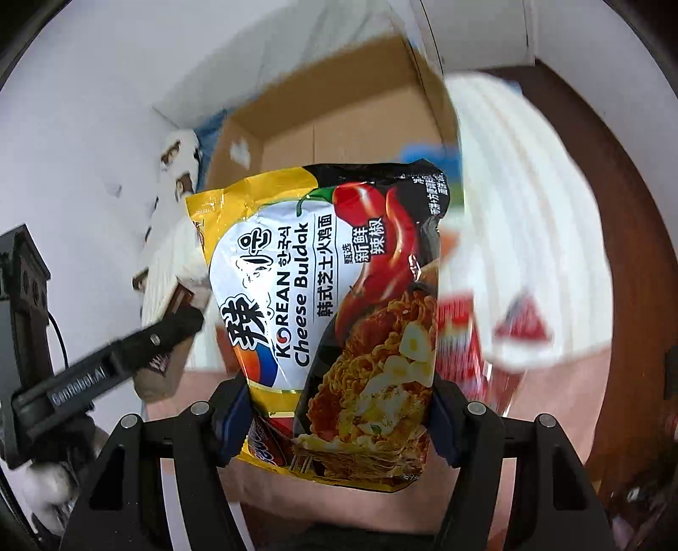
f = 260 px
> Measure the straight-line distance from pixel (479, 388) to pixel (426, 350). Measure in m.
0.189 m
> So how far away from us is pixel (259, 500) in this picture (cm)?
31.9 cm
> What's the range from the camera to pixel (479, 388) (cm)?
21.3 cm
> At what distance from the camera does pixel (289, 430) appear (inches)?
3.5 in
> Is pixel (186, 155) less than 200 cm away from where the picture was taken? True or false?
true
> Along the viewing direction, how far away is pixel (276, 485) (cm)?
30.8 cm
